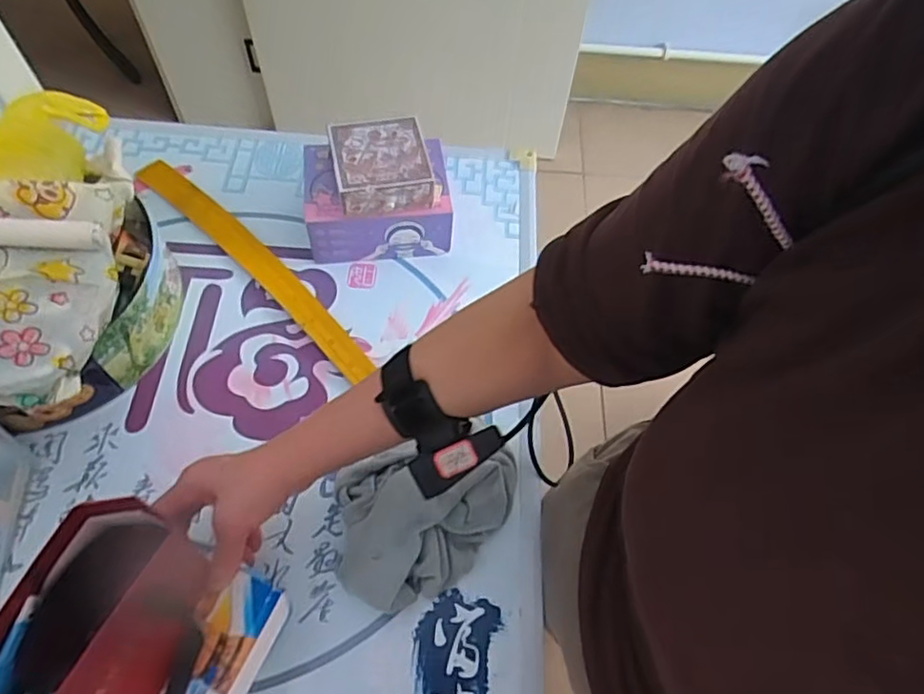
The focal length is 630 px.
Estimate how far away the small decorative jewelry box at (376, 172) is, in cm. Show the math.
Endpoints: (334, 172), (430, 160)
Actual span ~ 9.5 cm
Span in the image = sqrt((430 - 334)**2 + (172 - 160)**2) = 97 px
Distance from the camera = focal length * actual span / span in the image = 630 * 9.5 / 97 = 61.7 cm
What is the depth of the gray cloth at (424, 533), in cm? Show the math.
Endpoints: (335, 490), (515, 490)
Actual span ~ 14.7 cm
Span in the image = 515 - 335 = 180 px
Distance from the camera = focal length * actual span / span in the image = 630 * 14.7 / 180 = 51.5 cm
